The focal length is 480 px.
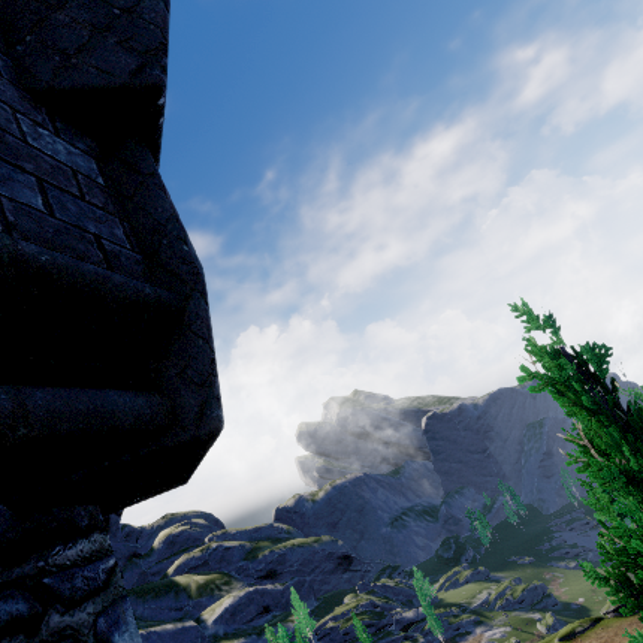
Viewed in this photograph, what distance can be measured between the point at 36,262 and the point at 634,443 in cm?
498

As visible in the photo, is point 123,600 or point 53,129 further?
point 53,129

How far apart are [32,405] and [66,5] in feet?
5.81

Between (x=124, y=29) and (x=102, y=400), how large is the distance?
161cm

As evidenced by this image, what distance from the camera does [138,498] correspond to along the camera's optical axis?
78.9 inches

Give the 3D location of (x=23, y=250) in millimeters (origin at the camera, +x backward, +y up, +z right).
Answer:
(-1117, 172, -737)

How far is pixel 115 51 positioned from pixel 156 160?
18.3 inches

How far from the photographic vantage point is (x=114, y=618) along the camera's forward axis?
57.0 inches

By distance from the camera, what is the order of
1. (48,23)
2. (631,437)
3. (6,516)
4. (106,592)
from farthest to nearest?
(631,437)
(48,23)
(106,592)
(6,516)

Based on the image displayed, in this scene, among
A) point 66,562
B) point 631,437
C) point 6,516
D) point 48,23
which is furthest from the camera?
point 631,437

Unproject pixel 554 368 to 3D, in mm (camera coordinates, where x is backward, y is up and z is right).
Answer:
(-4913, -487, 2220)

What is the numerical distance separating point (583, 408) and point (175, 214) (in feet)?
14.3

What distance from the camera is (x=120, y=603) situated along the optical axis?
1.53 m

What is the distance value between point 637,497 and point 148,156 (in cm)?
457

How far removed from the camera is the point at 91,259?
4.84ft

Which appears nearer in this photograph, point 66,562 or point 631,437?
point 66,562

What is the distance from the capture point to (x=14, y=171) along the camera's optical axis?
136 cm

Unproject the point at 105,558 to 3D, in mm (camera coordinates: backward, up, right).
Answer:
(-1571, -847, -773)

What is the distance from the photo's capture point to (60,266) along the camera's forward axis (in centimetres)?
121

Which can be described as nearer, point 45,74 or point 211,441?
point 211,441

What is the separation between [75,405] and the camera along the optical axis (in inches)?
45.5

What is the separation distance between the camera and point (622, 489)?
4.31m

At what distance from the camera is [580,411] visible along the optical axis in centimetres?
491
